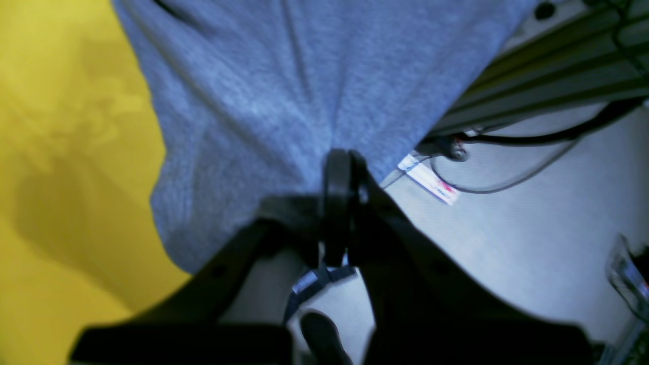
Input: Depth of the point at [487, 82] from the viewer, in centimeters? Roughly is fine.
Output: 30 cm
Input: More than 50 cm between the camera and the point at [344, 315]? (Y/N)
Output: Y
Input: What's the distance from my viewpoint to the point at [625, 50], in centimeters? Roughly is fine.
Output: 19 cm
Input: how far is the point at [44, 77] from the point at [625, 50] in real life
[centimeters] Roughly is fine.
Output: 45 cm
